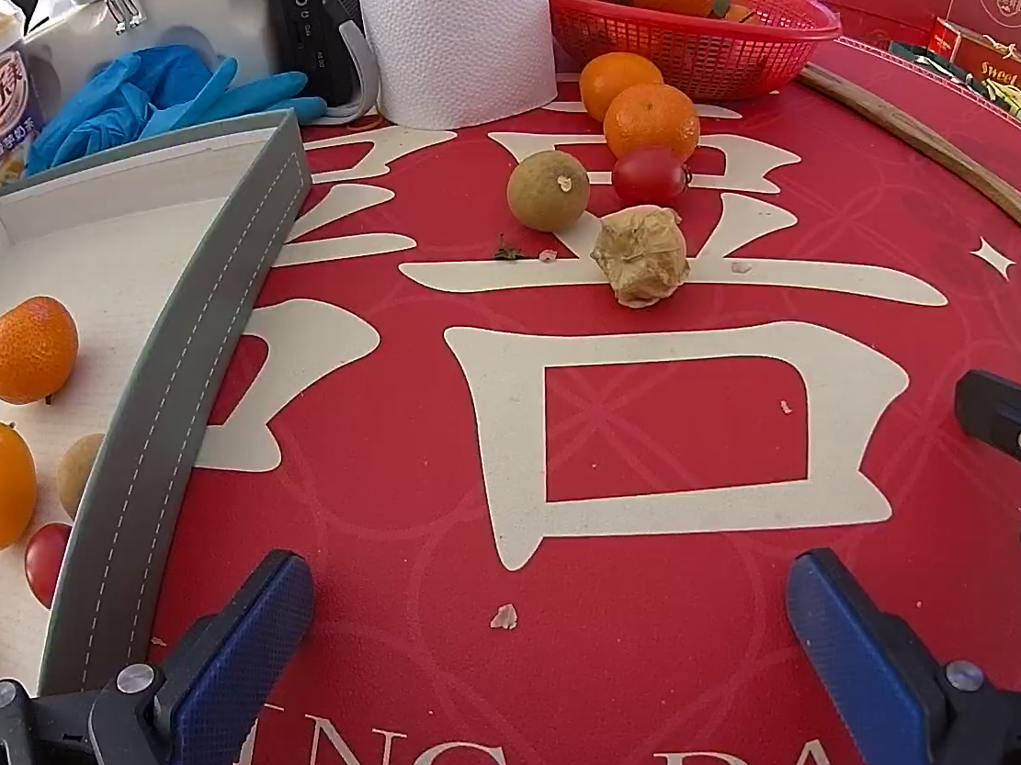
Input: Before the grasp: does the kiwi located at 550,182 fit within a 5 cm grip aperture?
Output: Yes
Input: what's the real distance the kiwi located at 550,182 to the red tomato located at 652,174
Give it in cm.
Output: 3.7 cm
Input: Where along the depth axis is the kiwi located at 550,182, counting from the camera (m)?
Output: 0.160 m
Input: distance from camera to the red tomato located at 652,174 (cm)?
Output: 17.3 cm
